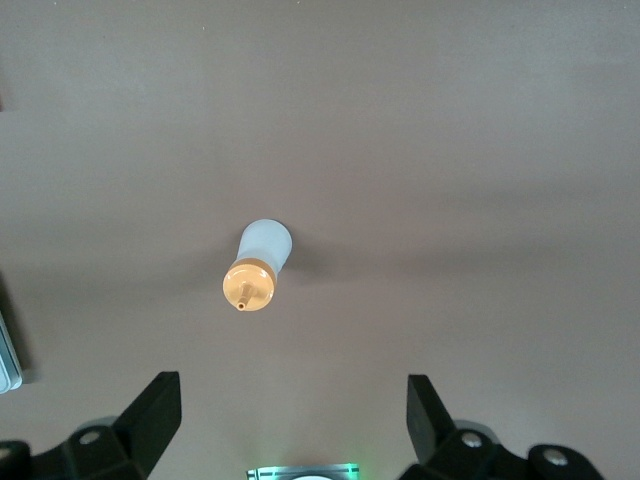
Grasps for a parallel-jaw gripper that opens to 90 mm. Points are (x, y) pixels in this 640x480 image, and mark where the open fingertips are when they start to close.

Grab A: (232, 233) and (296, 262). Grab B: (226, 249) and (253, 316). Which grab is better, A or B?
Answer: B

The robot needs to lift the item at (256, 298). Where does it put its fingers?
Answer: [[220, 264], [285, 289]]

